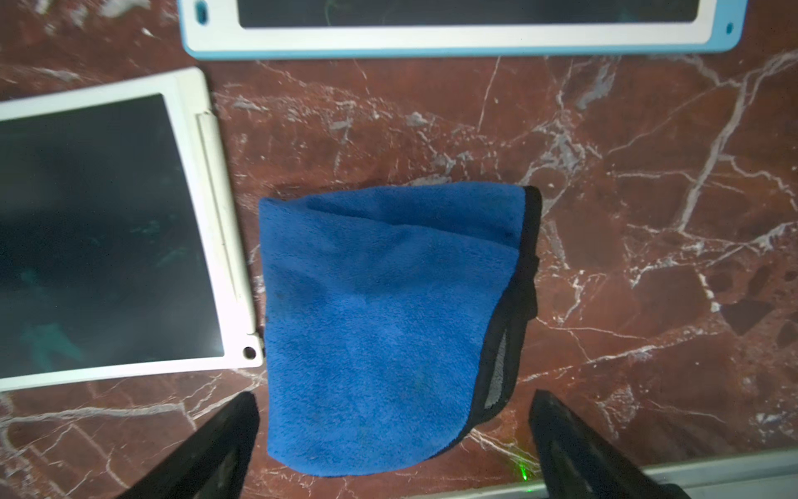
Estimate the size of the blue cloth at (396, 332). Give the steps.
Physical size ≈ 15.0 cm
Edge pixels: (391, 187), (401, 468)
Size in pixels = √((401 − 391)² + (468 − 187)²) = 281 px
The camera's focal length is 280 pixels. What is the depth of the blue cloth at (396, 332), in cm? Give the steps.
Depth = focal length × physical size / size in pixels = 280 × 15.0 / 281 = 14.9 cm
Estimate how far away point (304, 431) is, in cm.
15.5
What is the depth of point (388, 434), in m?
0.159
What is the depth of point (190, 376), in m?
0.181
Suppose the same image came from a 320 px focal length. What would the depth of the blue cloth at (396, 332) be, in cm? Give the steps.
Depth = focal length × physical size / size in pixels = 320 × 15.0 / 281 = 17.1 cm
